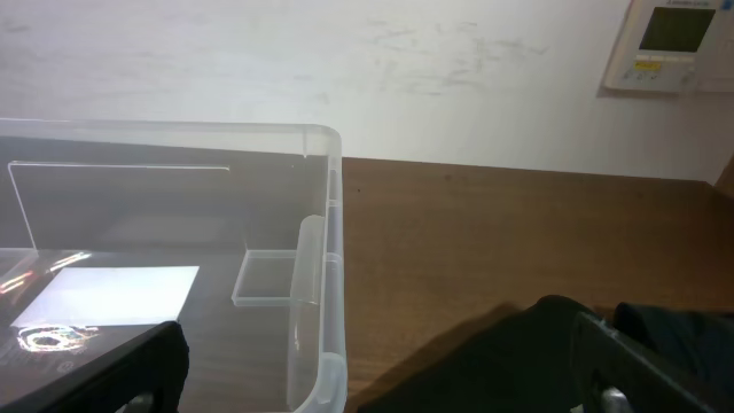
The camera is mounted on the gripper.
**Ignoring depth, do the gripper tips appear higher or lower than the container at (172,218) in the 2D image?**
lower

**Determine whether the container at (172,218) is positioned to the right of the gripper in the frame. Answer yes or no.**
no

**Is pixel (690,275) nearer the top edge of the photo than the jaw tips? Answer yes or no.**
yes

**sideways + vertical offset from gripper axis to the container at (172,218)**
left by 19.0 centimeters and down by 9.3 centimeters

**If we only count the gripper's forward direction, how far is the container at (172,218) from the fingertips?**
25.4 centimeters

